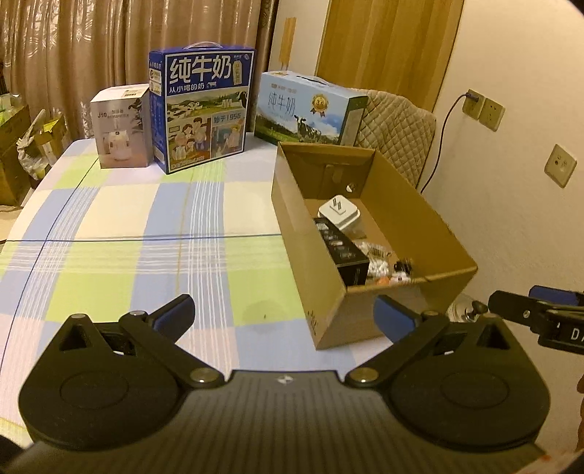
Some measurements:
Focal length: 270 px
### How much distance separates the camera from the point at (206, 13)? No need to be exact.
1065 mm.

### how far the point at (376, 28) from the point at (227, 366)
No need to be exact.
915 mm.

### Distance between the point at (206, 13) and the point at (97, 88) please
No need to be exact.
771 mm.

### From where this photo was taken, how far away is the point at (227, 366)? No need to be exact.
291 mm.

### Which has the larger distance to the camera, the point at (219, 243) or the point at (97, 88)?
The point at (97, 88).

